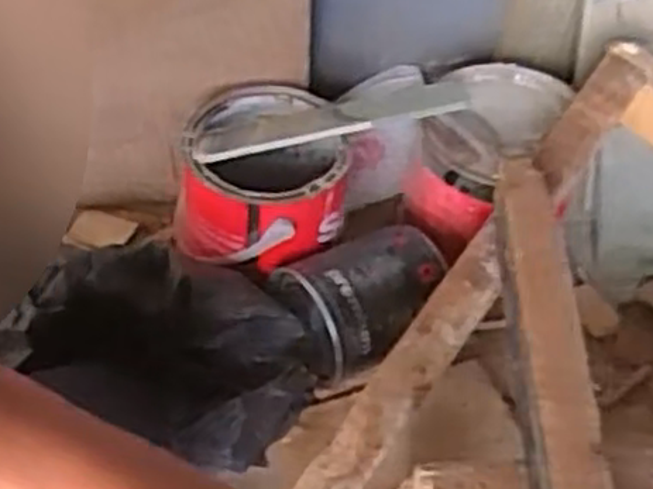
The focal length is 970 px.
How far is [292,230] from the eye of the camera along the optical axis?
2.725 feet

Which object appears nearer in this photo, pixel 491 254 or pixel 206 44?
pixel 491 254

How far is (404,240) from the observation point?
859 millimetres

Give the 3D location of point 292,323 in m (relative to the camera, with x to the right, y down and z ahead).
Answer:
(-0.030, 0.068, 0.839)

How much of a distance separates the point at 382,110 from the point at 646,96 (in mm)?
218

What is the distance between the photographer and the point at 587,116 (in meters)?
0.810

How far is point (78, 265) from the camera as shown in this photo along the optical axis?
0.776 m

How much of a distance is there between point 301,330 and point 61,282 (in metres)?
0.209

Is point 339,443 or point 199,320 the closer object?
point 339,443

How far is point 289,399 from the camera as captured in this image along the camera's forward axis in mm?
762

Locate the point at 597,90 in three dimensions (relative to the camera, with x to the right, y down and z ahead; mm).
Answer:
(218, -125, 820)

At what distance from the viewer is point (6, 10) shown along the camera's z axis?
2.956 feet

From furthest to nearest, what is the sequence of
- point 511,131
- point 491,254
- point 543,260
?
point 511,131 > point 491,254 > point 543,260

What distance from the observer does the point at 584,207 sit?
977 mm

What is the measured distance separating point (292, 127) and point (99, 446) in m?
0.569

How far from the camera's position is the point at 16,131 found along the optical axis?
0.966m

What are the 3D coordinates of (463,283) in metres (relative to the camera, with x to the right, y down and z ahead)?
(0.099, 0.029, 0.734)

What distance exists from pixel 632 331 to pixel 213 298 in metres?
0.390

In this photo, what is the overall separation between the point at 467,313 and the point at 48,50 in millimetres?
492

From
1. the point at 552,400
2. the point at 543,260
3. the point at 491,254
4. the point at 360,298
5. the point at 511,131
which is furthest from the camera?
the point at 511,131

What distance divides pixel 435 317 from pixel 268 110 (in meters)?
0.290

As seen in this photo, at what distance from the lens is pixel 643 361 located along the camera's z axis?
0.911 meters
